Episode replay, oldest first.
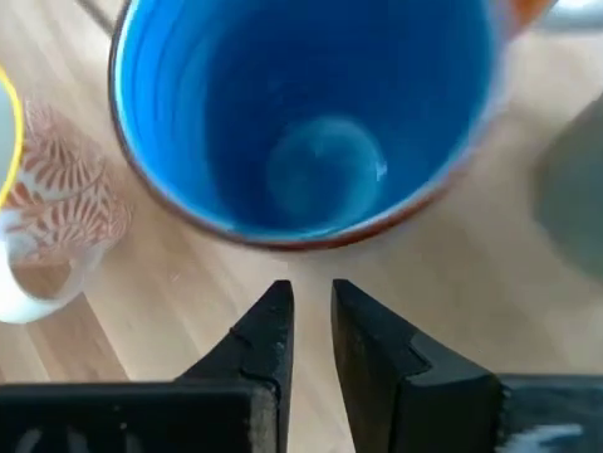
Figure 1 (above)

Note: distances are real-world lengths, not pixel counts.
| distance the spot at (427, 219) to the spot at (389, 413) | 12.9 cm |
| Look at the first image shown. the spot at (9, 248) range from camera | 15.1 cm |
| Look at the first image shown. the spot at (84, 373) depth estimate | 23.5 cm |
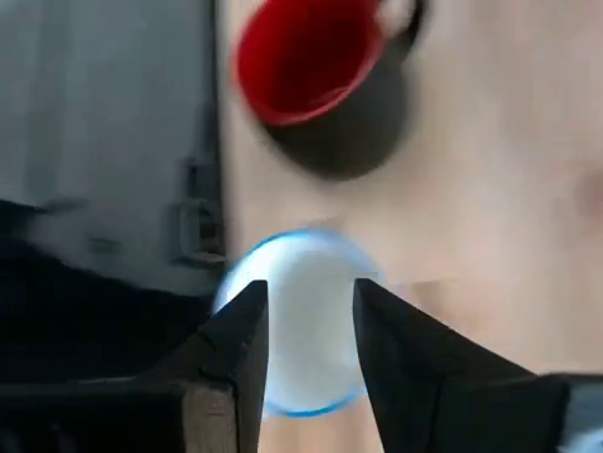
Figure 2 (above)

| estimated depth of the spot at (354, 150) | 24.3 cm |
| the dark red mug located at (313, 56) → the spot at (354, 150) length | 8.3 cm |
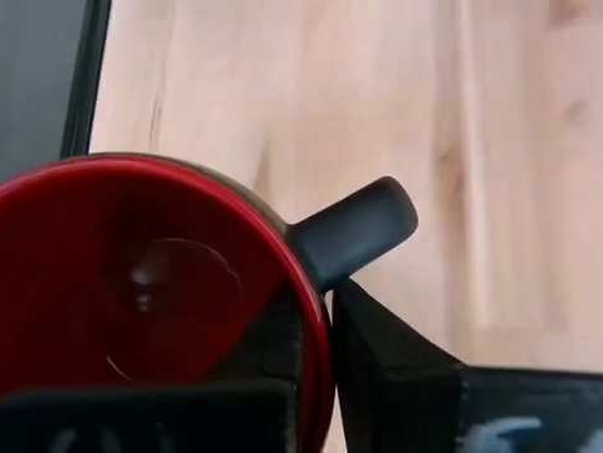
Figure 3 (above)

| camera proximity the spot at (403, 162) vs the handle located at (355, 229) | The handle located at (355, 229) |
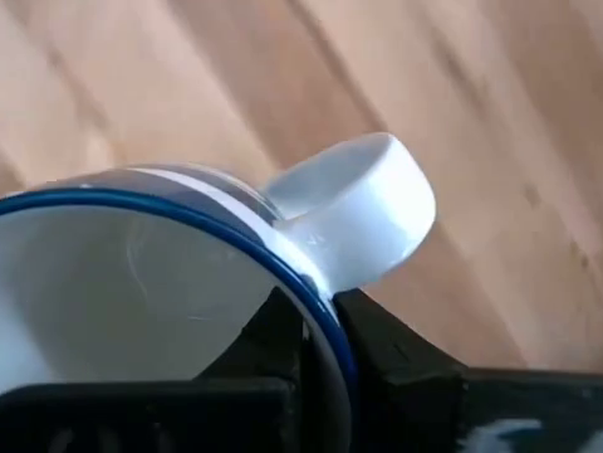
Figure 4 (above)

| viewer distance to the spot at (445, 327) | 18.5 cm |
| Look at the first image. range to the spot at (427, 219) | 18.3 cm |
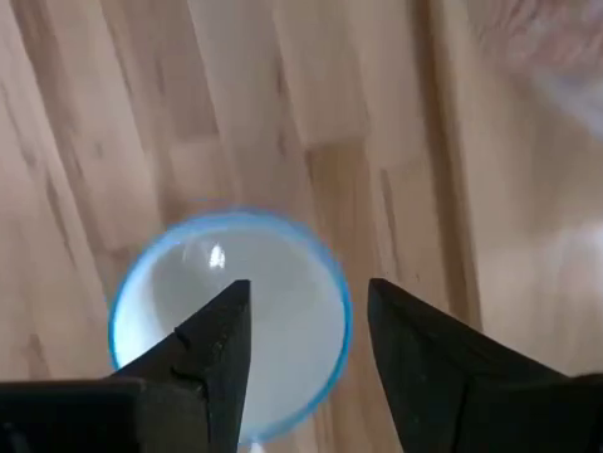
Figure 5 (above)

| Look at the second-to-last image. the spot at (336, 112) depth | 16.4 cm |
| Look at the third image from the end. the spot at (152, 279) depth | 14.0 cm |
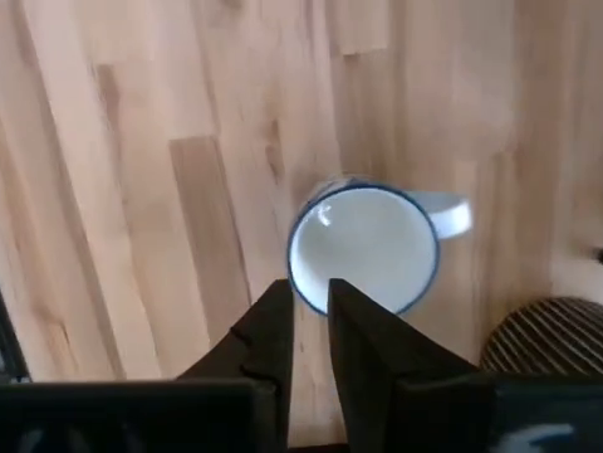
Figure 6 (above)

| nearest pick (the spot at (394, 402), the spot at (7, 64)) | The spot at (394, 402) |
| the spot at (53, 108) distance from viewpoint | 30.9 cm |
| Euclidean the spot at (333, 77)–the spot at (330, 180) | 7.7 cm |
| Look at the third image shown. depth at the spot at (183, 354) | 14.0 cm |
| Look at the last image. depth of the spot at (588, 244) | 34.4 cm |
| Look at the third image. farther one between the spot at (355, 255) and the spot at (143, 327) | The spot at (143, 327) |
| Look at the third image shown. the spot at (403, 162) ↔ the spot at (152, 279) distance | 14.1 cm |
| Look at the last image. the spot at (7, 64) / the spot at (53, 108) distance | 4.6 cm |
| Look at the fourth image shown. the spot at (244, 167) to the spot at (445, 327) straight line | 11.3 cm |
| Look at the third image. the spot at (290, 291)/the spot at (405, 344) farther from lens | The spot at (290, 291) |
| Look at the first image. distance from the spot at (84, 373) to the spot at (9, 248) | 11.7 cm |
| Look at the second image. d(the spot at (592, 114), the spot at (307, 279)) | 20.6 cm |
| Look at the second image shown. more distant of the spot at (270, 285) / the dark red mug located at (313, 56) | The dark red mug located at (313, 56) |
